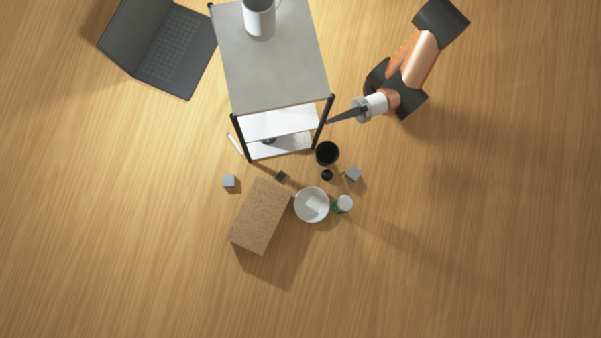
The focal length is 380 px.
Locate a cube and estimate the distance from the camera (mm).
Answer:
[229,181], 1273 mm

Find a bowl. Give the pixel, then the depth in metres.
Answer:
(311, 204), 1.310 metres

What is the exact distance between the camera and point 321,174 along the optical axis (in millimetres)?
1305

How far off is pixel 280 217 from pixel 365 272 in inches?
13.82

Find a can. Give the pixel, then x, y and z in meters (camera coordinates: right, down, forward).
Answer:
[343,204], at (0.132, 0.111, 1.185)

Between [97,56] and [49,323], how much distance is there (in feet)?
2.97

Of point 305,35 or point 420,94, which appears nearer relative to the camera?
point 305,35

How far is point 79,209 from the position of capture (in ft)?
4.16

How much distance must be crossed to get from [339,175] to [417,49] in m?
0.48

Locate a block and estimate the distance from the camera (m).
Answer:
(353,174), 1.304 m

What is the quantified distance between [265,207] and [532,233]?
3.082ft

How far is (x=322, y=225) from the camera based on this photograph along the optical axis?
130.4cm

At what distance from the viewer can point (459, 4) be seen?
4.866ft

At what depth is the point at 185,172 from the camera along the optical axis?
1.31 m

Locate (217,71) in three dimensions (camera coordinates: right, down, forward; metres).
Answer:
(-0.299, -0.353, 1.380)

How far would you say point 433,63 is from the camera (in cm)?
109.0

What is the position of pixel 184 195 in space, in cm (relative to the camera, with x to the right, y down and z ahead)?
(-39.2, 9.0, 129.6)

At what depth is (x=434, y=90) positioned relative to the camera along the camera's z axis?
1414 mm

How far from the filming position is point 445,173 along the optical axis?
1.36 meters

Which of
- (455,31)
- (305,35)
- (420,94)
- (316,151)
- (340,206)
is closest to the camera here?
(305,35)

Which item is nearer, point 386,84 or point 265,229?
point 386,84
